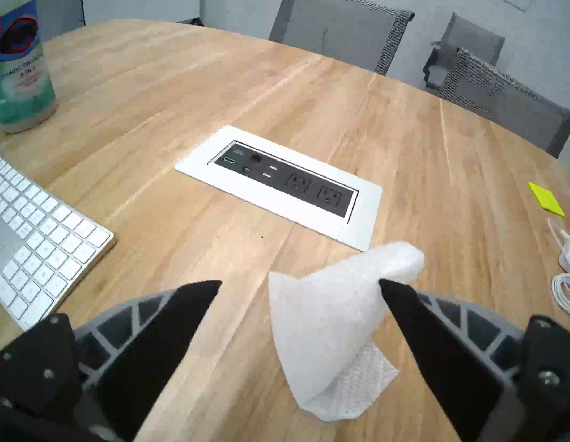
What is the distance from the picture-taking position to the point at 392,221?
1.014 feet

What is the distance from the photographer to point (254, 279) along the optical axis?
9.24 inches

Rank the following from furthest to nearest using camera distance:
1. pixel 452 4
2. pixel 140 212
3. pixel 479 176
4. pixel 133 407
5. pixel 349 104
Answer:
pixel 452 4 → pixel 349 104 → pixel 479 176 → pixel 140 212 → pixel 133 407

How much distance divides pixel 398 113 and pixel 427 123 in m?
0.069

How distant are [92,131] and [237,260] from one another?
29.0 centimetres

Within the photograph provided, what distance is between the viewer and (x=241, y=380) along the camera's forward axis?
0.596ft

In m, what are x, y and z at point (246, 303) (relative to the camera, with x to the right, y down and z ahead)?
(-0.033, 0.070, 0.220)

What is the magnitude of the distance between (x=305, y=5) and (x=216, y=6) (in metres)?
2.053

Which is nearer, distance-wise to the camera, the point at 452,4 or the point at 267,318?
the point at 267,318

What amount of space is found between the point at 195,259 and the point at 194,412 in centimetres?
12.4

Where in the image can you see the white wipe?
[330,331]

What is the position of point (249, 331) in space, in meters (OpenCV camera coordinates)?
(-0.029, 0.089, 0.205)

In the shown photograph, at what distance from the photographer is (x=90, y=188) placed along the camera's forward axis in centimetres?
27.0

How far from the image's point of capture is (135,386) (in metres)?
0.064

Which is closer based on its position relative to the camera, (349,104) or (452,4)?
(349,104)

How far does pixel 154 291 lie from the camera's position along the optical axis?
213mm

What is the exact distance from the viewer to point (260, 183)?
1.027 feet

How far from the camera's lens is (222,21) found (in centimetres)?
226.5
